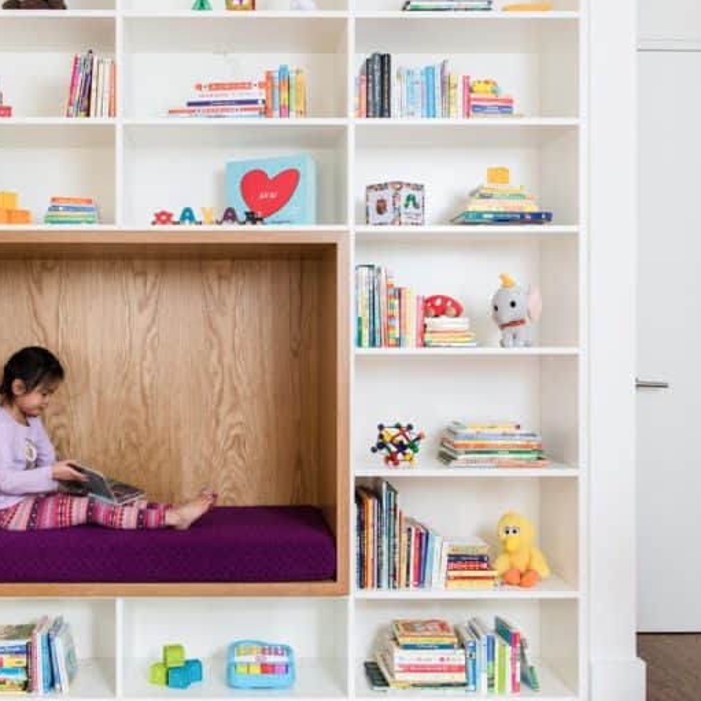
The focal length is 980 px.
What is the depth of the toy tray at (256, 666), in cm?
299.6
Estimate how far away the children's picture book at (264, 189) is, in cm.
307.4
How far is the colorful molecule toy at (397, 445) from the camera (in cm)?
301.2
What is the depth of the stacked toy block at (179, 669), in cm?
302.3
